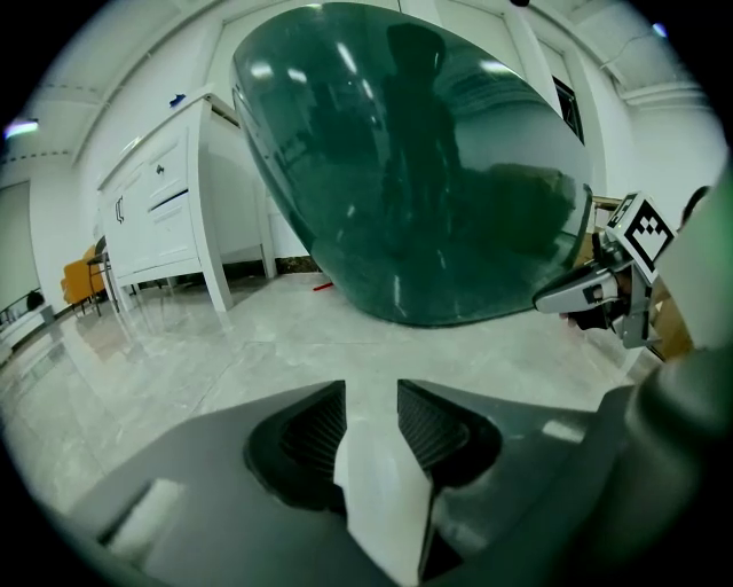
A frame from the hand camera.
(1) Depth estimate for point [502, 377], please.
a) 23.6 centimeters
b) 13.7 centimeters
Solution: a)
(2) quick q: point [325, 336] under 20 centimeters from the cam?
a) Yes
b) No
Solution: b)
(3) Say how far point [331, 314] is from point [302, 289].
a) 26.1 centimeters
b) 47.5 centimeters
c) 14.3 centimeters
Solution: a)
